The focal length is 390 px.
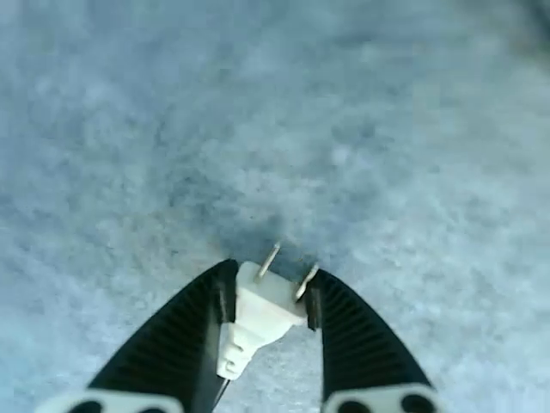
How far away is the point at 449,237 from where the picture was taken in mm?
109

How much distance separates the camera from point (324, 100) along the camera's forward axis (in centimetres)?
9.3

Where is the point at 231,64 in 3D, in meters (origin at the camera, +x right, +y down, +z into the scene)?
(-0.012, -0.034, 0.092)

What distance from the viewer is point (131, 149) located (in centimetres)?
10.9

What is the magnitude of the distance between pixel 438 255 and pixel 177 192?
7.9 cm

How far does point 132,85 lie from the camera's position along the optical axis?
0.324 feet

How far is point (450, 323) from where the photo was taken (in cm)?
12.8

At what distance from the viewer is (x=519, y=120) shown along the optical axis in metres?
0.088

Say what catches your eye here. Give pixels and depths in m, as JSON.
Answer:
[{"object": "white two-prong plug", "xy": [258, 314], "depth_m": 0.115}]

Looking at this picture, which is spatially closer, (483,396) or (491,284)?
(491,284)

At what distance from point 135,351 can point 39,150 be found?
68 mm

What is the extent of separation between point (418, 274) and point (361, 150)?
46 mm

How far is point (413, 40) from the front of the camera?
0.273 feet

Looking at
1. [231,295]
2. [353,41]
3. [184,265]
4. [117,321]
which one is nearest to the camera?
[353,41]

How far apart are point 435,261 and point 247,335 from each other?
61 mm

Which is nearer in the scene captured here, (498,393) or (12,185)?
(12,185)

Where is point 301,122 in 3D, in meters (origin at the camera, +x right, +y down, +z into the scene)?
(0.004, -0.021, 0.097)

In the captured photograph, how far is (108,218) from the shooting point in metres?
0.126
